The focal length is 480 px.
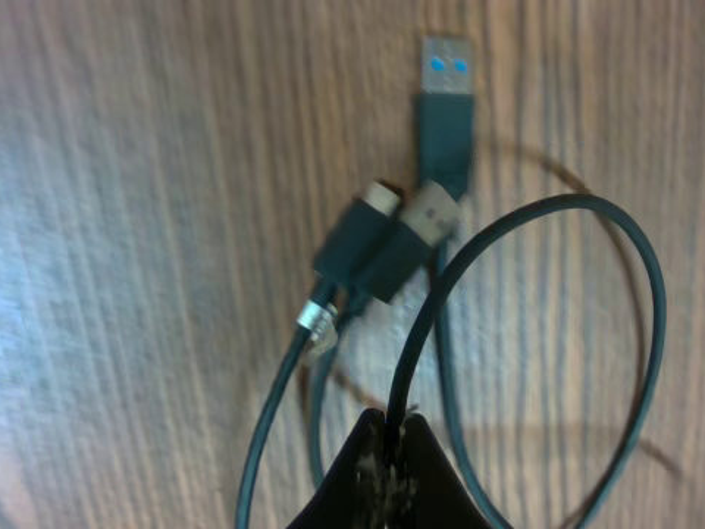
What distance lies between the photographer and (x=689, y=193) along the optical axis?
0.441ft

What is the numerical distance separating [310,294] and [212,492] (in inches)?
2.61

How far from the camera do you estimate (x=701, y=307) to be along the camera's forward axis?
0.475 feet

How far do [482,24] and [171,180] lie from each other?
8.5 centimetres

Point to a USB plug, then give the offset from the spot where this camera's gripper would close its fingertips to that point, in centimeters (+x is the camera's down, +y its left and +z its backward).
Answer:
[450, 88], offset (-7.7, -1.6, -2.0)

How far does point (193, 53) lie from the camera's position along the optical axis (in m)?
0.111

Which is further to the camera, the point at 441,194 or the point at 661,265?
the point at 661,265

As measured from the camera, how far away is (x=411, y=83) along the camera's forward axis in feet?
0.387

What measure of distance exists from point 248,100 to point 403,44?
0.040 m

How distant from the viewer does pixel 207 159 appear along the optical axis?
0.117m

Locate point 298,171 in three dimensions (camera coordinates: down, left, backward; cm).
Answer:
(-2.3, 1.3, -12.0)

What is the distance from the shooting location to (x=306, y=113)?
11.7 cm

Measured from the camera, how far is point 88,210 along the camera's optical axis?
11.7 centimetres

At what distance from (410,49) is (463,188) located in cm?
3.7

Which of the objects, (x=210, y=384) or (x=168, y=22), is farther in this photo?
(x=210, y=384)

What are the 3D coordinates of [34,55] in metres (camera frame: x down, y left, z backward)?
(-0.045, 0.068, -0.108)

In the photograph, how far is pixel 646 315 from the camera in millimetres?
143
